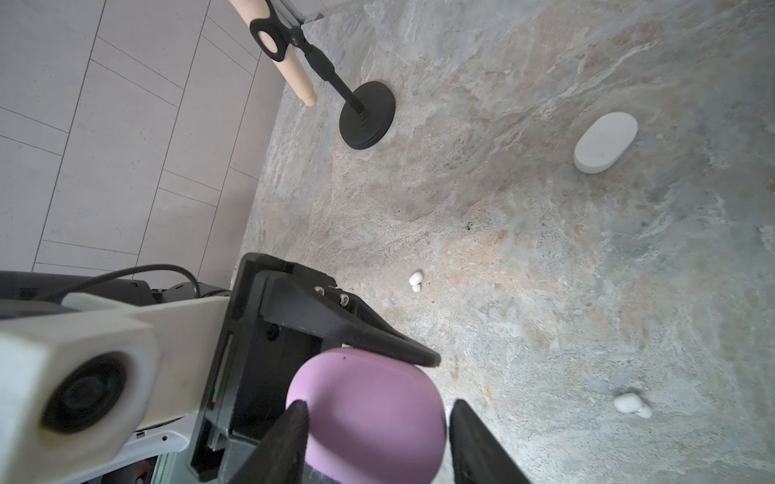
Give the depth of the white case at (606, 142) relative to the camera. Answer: The white case at (606, 142) lies at roughly 29.6 cm from the camera.
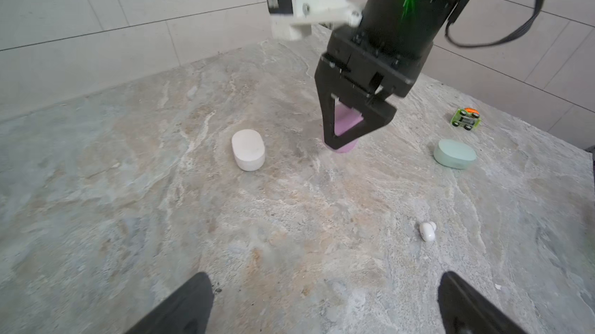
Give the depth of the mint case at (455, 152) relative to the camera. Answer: The mint case at (455, 152) lies at roughly 36.4 cm from the camera.
